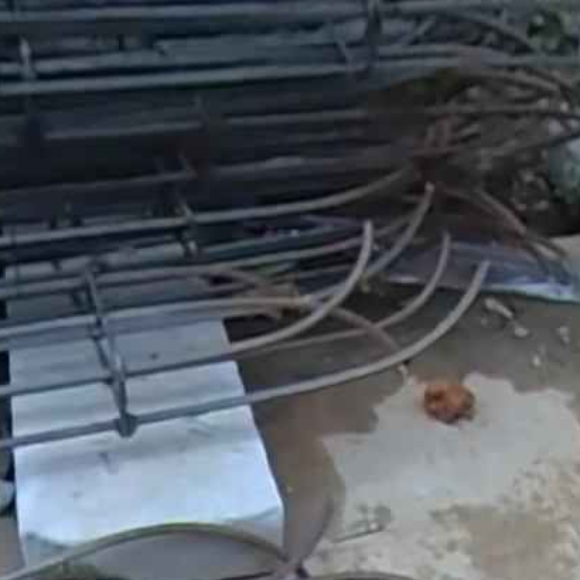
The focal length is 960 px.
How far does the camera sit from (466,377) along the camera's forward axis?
101.5 cm

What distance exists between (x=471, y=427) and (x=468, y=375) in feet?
0.30

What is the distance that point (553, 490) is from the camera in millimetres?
873

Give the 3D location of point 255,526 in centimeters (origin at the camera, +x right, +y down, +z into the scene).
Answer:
(-2.8, 18.4, 73.8)

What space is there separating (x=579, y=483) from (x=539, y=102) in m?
0.38

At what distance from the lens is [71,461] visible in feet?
2.55

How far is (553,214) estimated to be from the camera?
4.099 ft

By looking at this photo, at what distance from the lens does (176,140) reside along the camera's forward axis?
88.3cm

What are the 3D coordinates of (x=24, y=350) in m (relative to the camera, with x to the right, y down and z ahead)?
(-0.227, 0.054, 0.855)

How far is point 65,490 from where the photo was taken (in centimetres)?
75.5

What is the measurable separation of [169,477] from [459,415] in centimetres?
32.0

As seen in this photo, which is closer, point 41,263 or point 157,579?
point 157,579

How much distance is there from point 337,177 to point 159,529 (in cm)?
39.0

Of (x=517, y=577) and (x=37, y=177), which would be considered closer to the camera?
(x=517, y=577)

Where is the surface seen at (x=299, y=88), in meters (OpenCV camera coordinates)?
(0.010, -0.169, 0.854)

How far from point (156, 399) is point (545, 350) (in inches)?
17.59

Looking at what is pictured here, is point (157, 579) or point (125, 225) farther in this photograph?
point (125, 225)

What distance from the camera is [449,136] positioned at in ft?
3.25

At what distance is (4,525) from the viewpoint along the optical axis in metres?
0.81

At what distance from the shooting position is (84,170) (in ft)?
2.91

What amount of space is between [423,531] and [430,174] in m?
0.35
